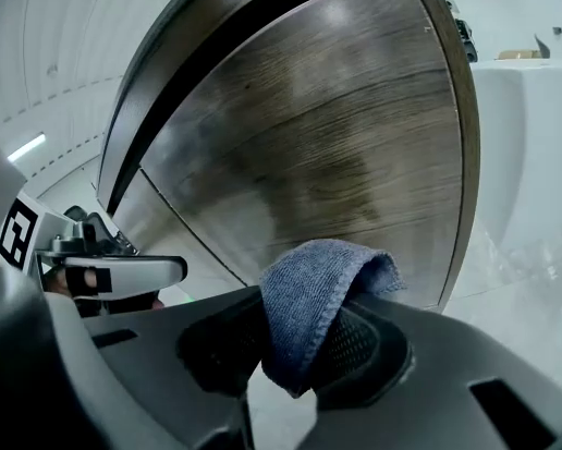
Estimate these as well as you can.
Is the point at (288,173) located more distant from the camera compared to the dark wood cabinet doors at (315,134)? True or false?
true
Along the viewing direction, how far away is the folded blue cloth at (309,302)? Measure in metres. Answer in a sentence.
The folded blue cloth at (309,302) has a depth from the camera of 0.056 m.
Distance to the point at (232,269) exceeds distance to the point at (252,136) by how much? Measure in metres. Answer in a sentence.
In this image, the point at (232,269) is behind the point at (252,136) by roughly 0.182 m.
How far does the point at (304,110) sit from the point at (288,173)? Measure in metres. Reply in plain English.
Straight-line distance, the point at (288,173) to the point at (304,110): 0.058 m.
Work out how far the point at (214,174) is from the camera's viewpoint. Measure in metres. Answer in a sentence.
Looking through the camera, the point at (214,174) is about 0.174 m away.
how far apart the folded blue cloth at (309,302) and the dark wood cabinet doors at (315,134)
Measure in metres. Answer in a sentence.
The distance separating the folded blue cloth at (309,302) and the dark wood cabinet doors at (315,134) is roughly 0.117 m.
